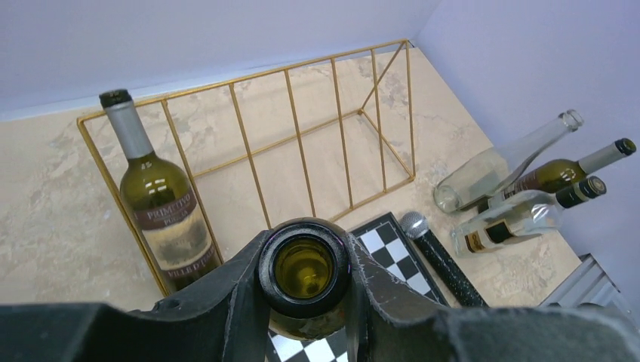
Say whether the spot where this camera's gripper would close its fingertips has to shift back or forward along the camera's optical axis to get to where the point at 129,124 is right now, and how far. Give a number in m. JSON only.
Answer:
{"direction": "forward", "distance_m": 0.182}

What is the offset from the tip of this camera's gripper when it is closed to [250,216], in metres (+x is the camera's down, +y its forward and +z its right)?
(0.032, 0.408, -0.121)

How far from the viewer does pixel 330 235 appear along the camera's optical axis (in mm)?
117

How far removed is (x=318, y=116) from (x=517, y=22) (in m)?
0.507

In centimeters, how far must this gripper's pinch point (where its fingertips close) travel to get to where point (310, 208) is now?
45.2

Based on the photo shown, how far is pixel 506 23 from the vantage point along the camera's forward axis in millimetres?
753

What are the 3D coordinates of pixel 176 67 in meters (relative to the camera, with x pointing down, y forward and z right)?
(-0.224, 0.621, -0.288)

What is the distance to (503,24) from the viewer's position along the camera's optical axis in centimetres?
76.0

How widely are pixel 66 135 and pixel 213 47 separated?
29.6 cm

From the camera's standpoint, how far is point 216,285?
83mm

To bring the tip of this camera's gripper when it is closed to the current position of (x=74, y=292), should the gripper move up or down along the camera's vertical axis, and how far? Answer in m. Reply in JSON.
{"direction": "down", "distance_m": 0.123}

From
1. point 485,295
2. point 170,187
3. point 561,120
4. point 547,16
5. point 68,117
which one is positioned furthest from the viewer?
point 547,16

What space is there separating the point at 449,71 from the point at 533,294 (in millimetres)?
607

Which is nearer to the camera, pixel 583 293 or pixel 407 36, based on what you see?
pixel 583 293

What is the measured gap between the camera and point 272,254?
11.3 centimetres

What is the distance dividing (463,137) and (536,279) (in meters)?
0.365

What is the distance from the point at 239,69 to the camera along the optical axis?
0.701 m

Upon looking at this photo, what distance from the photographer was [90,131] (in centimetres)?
53.7

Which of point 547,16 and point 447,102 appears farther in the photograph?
point 447,102

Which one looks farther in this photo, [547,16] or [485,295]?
[547,16]

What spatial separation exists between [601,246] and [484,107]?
427mm

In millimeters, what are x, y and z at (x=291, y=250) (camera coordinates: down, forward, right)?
(24, 119, -12)

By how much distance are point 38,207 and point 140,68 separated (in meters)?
0.283

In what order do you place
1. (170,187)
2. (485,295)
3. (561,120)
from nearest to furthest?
1. (170,187)
2. (561,120)
3. (485,295)

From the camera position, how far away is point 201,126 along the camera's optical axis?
60.6 cm

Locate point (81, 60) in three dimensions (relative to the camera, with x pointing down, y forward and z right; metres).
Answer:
(-0.199, 0.518, -0.393)

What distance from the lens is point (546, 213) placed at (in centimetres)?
49.3
